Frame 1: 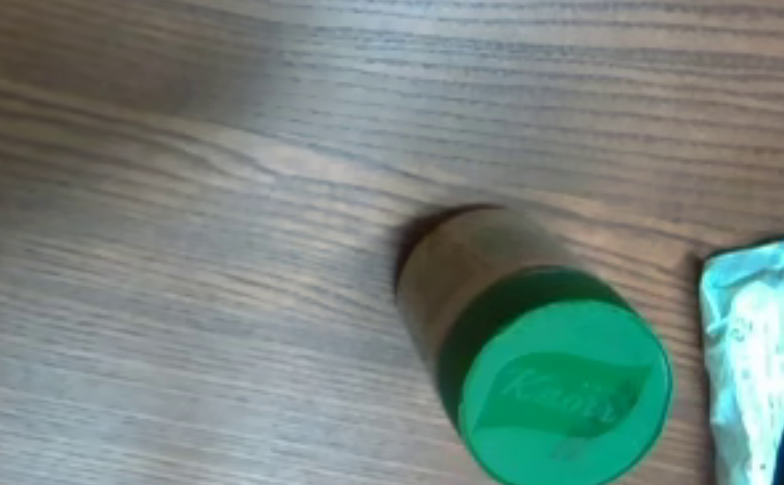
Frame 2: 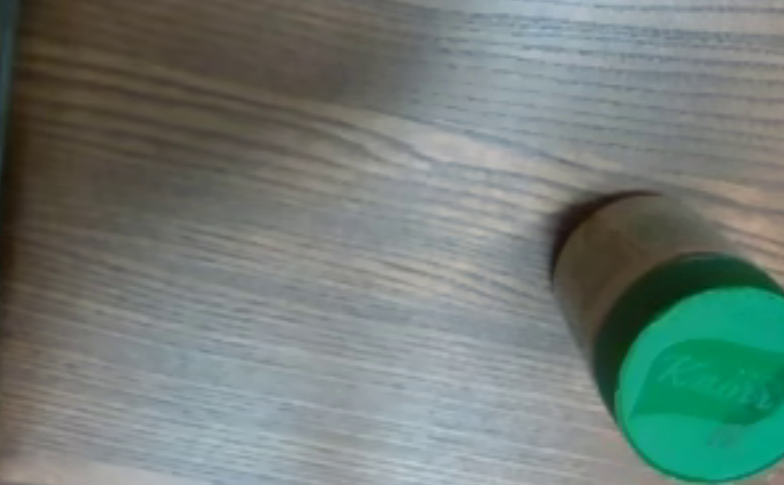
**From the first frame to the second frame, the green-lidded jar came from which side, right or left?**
Left.

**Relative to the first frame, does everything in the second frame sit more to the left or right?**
Right.

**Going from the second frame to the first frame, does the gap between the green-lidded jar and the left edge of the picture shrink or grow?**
Shrink.

